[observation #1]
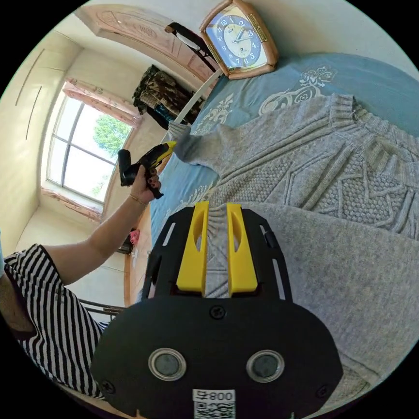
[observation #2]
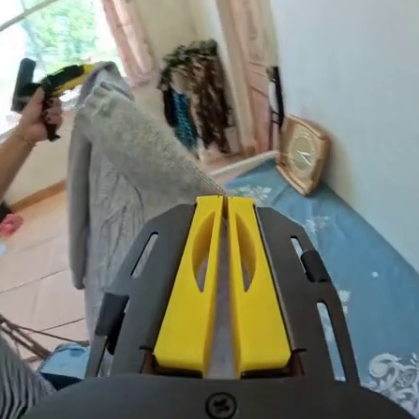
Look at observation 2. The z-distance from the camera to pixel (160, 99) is 2.82 meters.
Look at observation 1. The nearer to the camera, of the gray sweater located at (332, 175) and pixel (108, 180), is the gray sweater located at (332, 175).
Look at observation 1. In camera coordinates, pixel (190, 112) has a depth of 1.42 meters.
